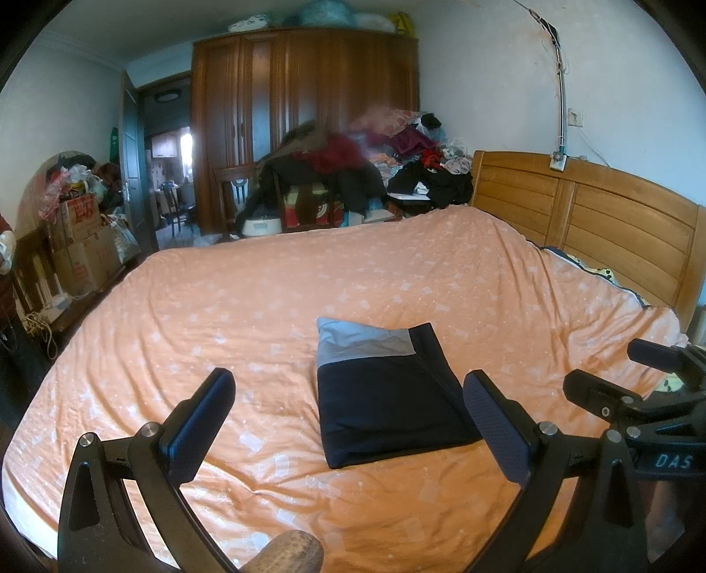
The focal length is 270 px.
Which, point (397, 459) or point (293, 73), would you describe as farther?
point (293, 73)

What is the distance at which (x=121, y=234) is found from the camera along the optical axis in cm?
157.4

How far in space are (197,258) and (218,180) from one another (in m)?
1.164

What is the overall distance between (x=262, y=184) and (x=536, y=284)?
169.2 cm

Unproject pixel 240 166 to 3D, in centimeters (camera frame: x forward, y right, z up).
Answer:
(193.4, -90.9, 104.5)

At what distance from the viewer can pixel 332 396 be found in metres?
0.462

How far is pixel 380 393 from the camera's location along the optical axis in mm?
463

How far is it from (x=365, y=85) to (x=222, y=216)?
67.95 inches

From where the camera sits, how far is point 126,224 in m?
1.698

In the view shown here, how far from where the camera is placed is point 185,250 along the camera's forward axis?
4.103 feet

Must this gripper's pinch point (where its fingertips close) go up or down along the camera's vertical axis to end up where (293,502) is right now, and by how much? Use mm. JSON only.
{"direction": "down", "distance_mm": 259}

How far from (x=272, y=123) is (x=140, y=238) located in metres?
1.657

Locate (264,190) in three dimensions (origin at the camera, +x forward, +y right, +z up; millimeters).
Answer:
(1706, -586, 706)

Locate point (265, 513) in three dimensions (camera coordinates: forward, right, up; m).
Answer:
(0.266, -0.117, -0.305)

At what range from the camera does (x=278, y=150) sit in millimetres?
1665

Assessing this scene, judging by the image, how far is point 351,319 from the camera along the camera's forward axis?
0.737m

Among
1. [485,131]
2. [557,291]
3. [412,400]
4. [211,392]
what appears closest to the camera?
[211,392]

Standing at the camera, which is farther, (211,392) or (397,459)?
(397,459)

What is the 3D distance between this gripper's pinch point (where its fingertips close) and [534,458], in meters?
0.095

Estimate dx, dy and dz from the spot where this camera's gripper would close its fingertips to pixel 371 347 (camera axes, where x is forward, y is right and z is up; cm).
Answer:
(46.1, 4.8, -8.8)

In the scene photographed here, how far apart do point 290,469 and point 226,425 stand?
5.75 inches

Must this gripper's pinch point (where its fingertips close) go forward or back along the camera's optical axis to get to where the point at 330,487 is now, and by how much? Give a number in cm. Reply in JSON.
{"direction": "forward", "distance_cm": 18.1}

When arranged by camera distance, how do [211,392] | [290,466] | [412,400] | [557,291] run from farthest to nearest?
[557,291] → [412,400] → [290,466] → [211,392]

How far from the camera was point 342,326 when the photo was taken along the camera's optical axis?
0.667m

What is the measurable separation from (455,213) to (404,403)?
1.210m

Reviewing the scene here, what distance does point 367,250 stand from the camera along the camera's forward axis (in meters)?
1.210

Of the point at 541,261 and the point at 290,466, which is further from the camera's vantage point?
the point at 541,261
